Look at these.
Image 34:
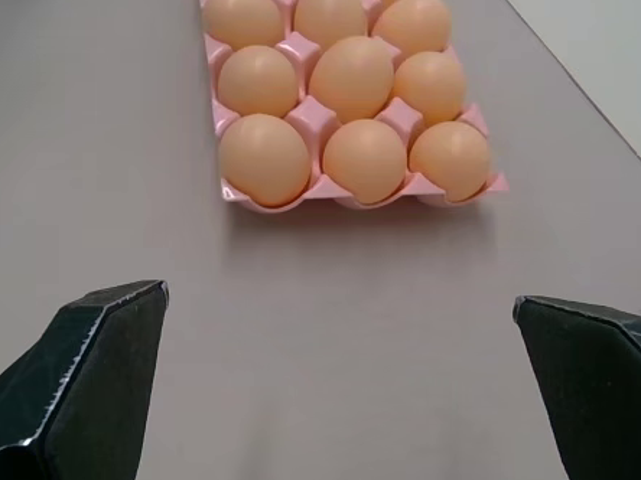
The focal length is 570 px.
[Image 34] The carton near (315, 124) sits 27.5 cm from the camera.
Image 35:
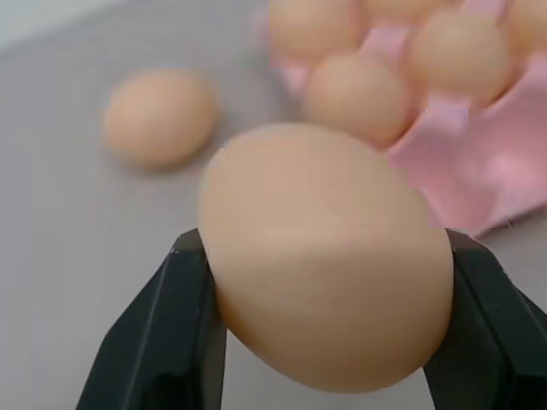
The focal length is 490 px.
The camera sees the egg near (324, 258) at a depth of 7.1 cm.
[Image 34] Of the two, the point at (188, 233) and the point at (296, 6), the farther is the point at (296, 6).
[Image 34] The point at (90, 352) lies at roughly 6.6 cm from the camera.
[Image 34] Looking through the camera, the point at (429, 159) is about 27.1 cm away.
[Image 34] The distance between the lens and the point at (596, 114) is 37.2 cm.
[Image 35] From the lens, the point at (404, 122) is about 18.3 cm away.
